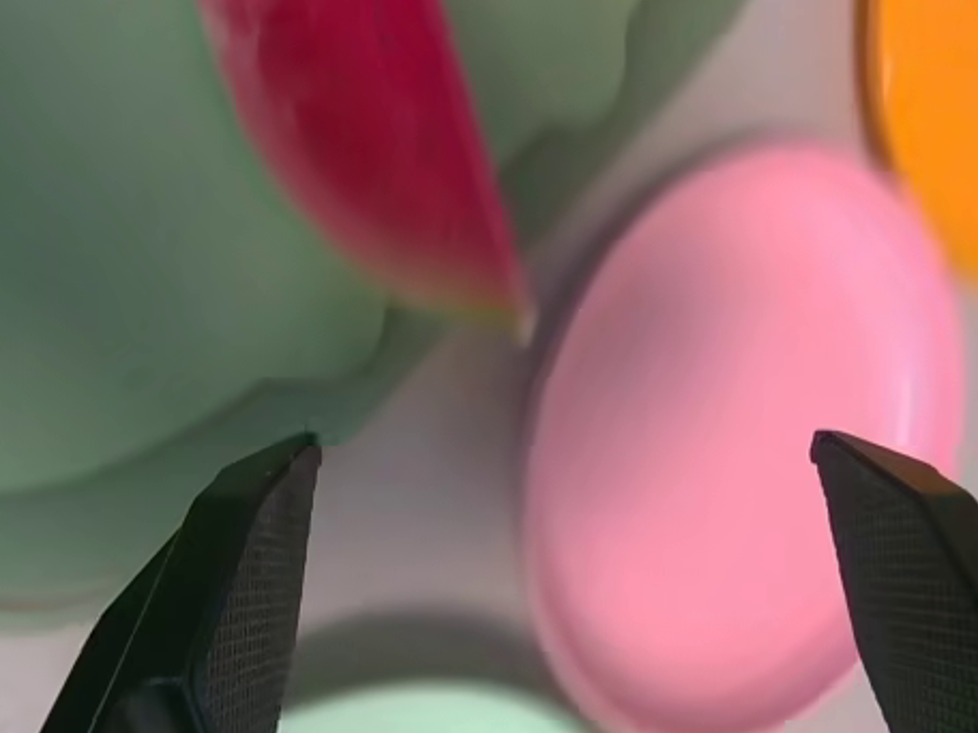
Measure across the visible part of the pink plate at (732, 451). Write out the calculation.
Real size: about 18.3 cm
Opposite edges: (600, 719), (870, 173)
Size in the image = sqrt((870 - 600)^2 + (719 - 173)^2) = 609 px
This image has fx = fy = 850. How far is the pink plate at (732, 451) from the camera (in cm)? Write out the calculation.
Distance = focal length * real size / size in the image = 850 * 18.3 / 609 = 25.5 cm
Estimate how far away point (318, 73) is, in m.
0.154
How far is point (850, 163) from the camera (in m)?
0.253
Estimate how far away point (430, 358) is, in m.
0.215
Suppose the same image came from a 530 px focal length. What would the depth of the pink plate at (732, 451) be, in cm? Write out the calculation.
Distance = focal length * real size / size in the image = 530 * 18.3 / 609 = 15.9 cm
